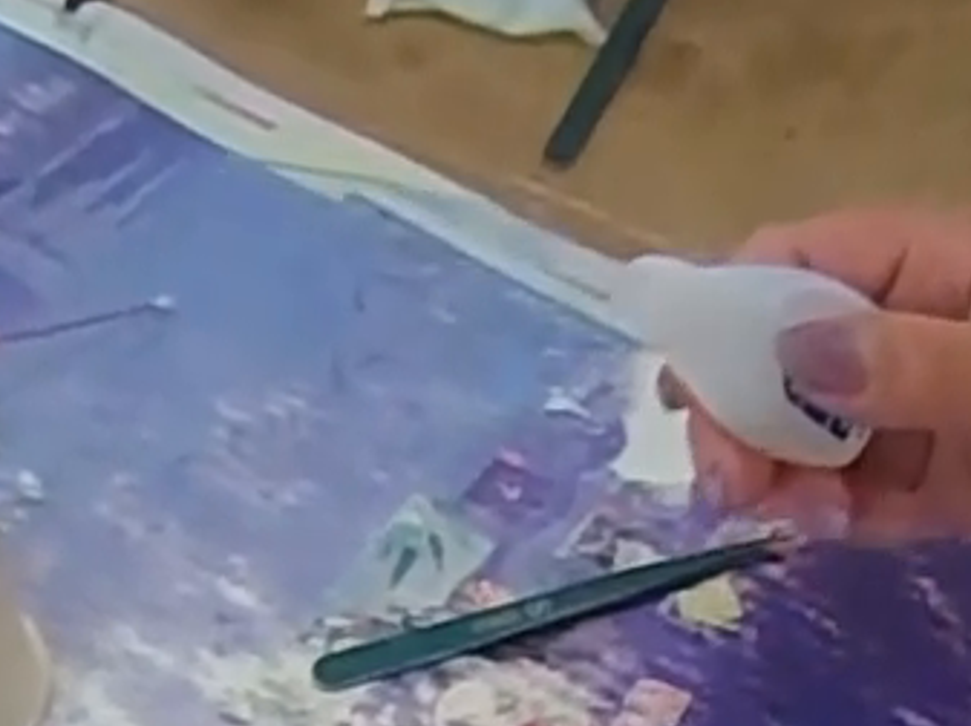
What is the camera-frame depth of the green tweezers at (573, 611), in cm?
41.9
